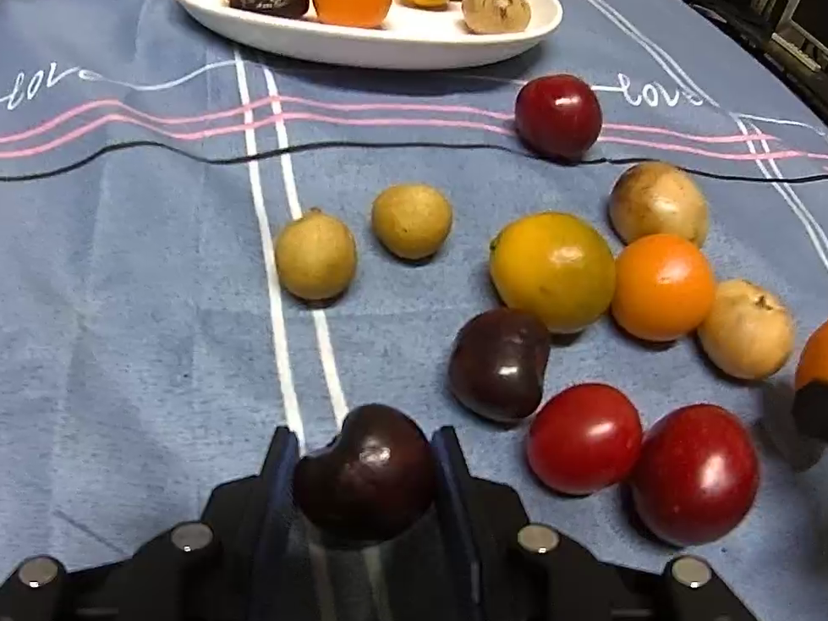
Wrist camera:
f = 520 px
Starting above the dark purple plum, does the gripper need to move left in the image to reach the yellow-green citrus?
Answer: No.
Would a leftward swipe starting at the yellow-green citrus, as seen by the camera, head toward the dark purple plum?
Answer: Yes.
